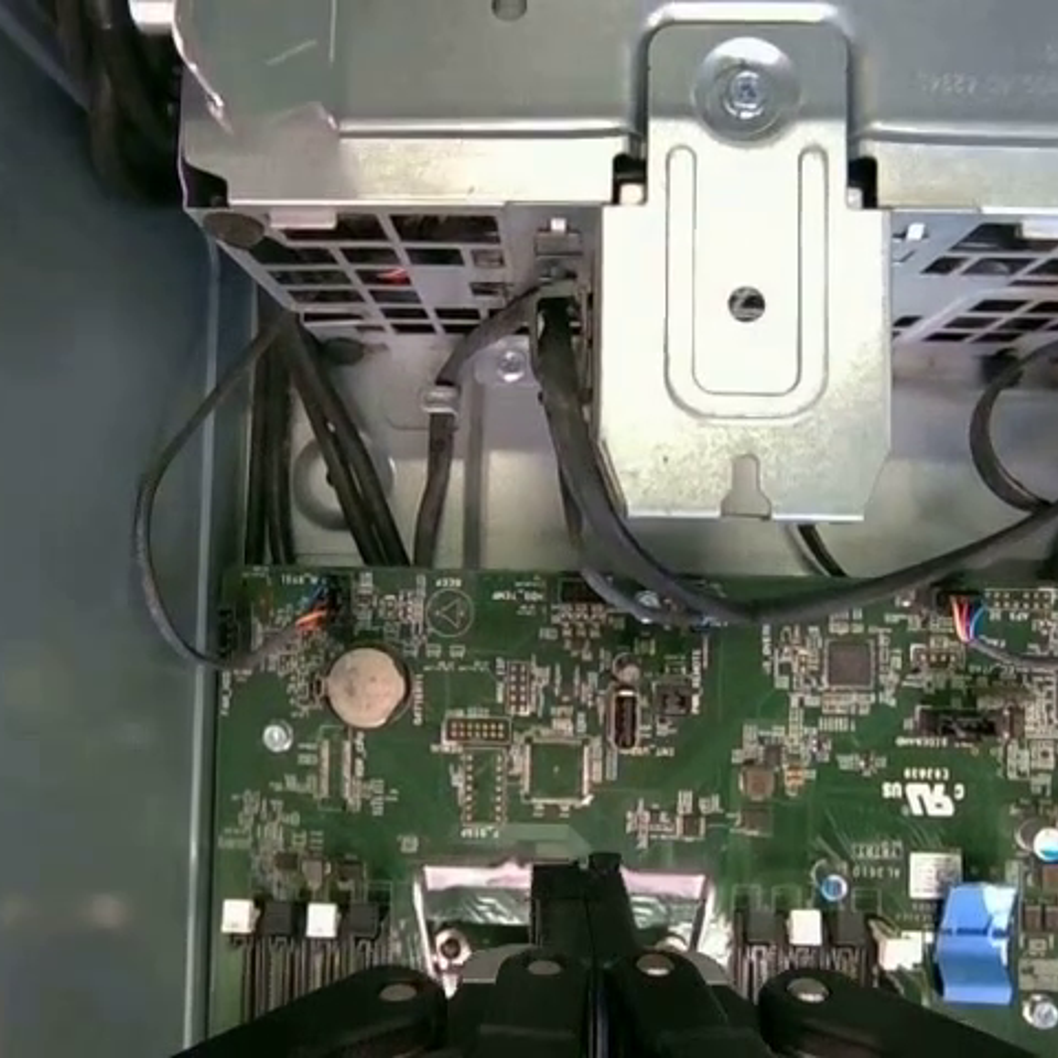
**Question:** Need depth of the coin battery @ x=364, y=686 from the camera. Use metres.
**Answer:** I'd say 0.219 m.

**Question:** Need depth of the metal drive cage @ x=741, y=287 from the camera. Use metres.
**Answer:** I'd say 0.145 m.

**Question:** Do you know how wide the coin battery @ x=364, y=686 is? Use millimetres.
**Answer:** Around 20 mm across.

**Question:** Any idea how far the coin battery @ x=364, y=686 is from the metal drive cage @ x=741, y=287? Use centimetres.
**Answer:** It's about 13.3 cm.

